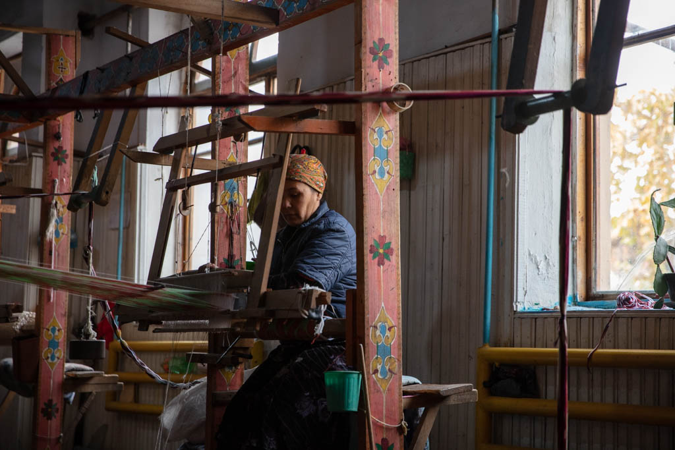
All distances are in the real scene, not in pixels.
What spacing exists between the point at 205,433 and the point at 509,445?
154cm

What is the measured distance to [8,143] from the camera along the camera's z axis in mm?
8156

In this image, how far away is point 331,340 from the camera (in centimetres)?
317

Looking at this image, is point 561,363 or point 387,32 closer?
point 561,363

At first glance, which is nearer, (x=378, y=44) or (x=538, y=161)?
(x=378, y=44)

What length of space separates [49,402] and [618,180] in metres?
3.78

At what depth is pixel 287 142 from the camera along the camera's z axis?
2.80 m

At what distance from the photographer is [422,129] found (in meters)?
4.23

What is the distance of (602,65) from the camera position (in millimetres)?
1400

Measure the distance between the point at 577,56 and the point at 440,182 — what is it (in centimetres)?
96

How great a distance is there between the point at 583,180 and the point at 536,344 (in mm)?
872

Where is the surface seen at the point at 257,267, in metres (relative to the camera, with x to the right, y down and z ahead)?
(-0.30, 0.16, 2.72)

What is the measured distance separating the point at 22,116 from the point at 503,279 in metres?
3.17

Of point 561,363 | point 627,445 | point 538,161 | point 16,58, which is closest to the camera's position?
point 561,363

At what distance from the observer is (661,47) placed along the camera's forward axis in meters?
3.53

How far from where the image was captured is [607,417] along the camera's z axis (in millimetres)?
3201

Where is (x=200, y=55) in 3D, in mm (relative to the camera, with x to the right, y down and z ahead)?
(-694, -856, 3723)

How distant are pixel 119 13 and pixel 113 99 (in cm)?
630

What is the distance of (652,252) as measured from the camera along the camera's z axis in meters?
3.36

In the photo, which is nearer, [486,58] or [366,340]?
[366,340]

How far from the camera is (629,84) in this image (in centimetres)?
363

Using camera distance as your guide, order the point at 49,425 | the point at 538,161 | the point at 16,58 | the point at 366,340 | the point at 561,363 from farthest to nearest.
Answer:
the point at 16,58 > the point at 49,425 > the point at 538,161 > the point at 366,340 > the point at 561,363

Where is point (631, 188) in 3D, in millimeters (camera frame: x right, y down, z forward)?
(1451, -179, 3631)
